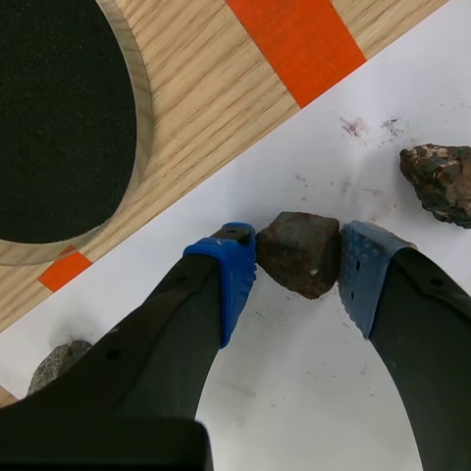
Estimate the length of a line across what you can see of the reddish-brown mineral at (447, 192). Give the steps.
Actual size ≈ 1.9 cm
Opposite edges: (445, 222), (451, 147)
Size in pixels = √((451 − 445)² + (222 − 147)²) = 75 px
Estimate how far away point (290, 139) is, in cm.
10.6
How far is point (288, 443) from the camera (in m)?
0.15
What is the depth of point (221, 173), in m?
0.11
